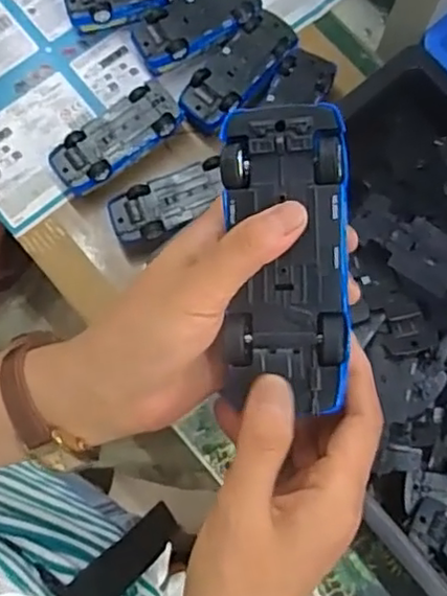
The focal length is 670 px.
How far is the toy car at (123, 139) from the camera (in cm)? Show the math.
Edges: (58, 179), (174, 101)
True size ≈ 13.6 cm
Size in the image = √((174 − 58)² + (179 − 101)²) = 140 px
Distance = focal length × true size / size in the image = 670 × 13.6 / 140 = 65.1 cm
